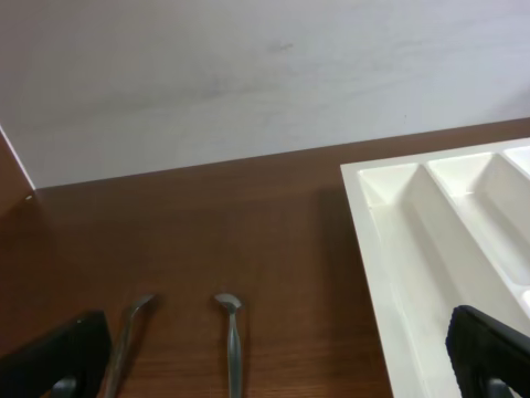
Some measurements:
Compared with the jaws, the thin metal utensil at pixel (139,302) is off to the left.
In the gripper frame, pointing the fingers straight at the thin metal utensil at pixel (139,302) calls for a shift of 5.5 inches left and 6.8 inches down.
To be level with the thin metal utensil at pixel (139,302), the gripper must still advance 7.9 inches.
